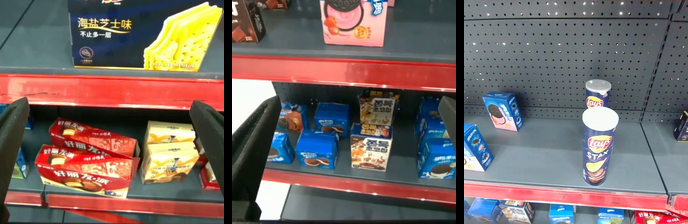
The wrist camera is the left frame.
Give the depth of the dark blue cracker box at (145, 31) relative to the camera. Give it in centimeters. Roughly 23.7 cm
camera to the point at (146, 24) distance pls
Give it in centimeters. Roughly 23.1 cm
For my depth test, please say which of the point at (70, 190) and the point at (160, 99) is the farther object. The point at (70, 190)
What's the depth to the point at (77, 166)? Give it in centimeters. Roughly 51.5 cm
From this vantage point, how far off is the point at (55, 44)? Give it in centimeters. Roughly 31.4 cm
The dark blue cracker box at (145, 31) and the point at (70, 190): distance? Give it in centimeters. Roughly 47.6 cm
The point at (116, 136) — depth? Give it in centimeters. Roughly 55.8 cm
